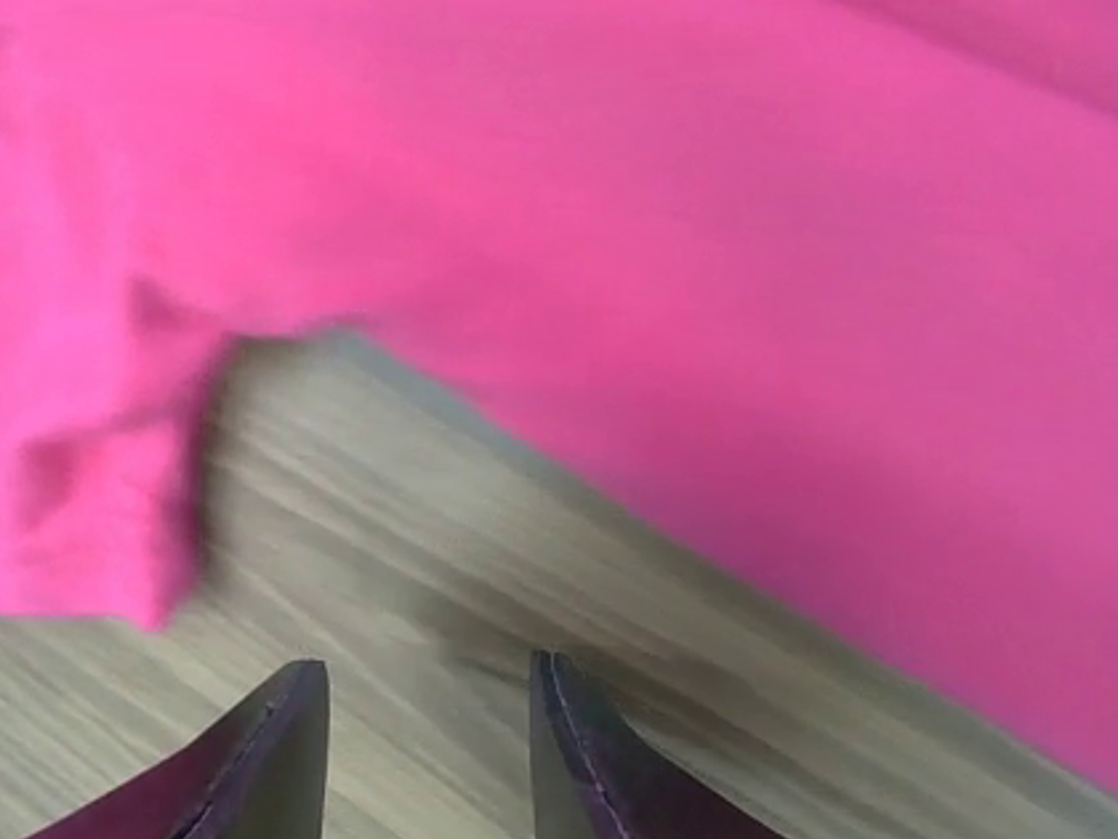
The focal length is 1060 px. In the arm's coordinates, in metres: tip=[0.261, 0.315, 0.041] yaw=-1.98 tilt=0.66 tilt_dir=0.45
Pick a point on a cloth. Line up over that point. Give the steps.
Cloth: pixel (869, 227)
Going straight down, the gripper lands at: (464, 643)
Offset right in the picture ≈ 0.051 m
Offset up in the picture ≈ 0.066 m
Picture right, in the arm's axes = (cos(yaw), sin(yaw)) = (cos(-1.98), sin(-1.98)) = (-0.398, -0.917)
Picture up, in the arm's axes = (-sin(yaw), cos(yaw)) = (0.917, -0.398)
Move = offset right * picture right + offset up * picture up = 0.051 * (-0.398, -0.917) + 0.066 * (0.917, -0.398) = (0.040, -0.073) m
Goal = tip + move = (0.261, 0.315) + (0.040, -0.073) = (0.301, 0.242) m
Length of the move = sqrt(0.040^2 + (-0.073)^2) = 0.083 m
Already lined up (within 0.02 m)? 0.083 >= 0.02, so no
